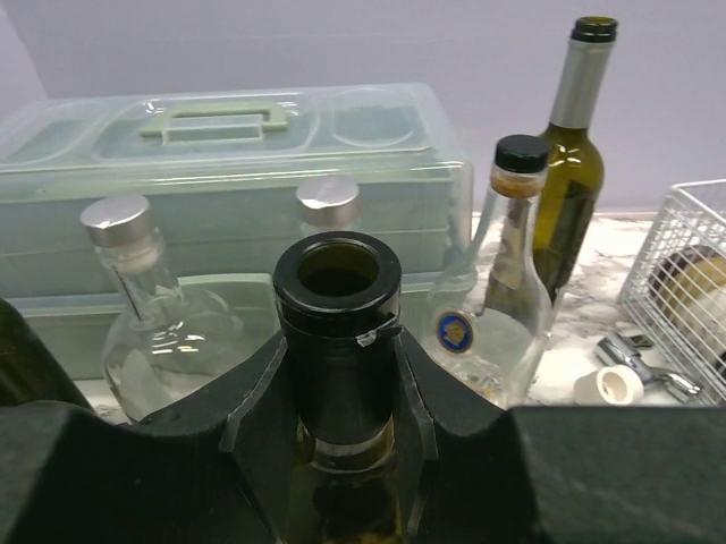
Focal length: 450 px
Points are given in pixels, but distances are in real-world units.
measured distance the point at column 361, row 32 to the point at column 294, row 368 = 496 mm
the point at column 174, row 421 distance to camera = 70 mm
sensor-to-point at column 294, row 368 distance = 115 mm
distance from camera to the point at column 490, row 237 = 269 mm
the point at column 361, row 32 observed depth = 506 mm
